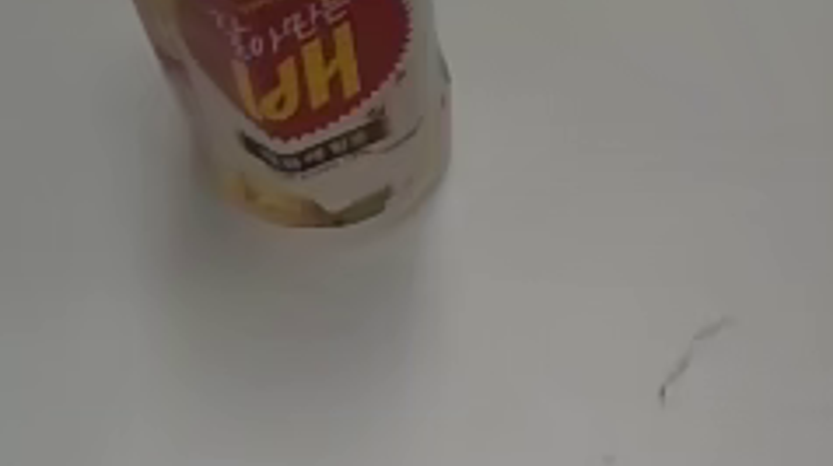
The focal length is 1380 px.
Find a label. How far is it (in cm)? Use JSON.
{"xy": [313, 47], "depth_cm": 27.9}
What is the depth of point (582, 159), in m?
0.372
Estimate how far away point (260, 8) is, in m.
0.261
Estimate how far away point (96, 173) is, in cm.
35.5
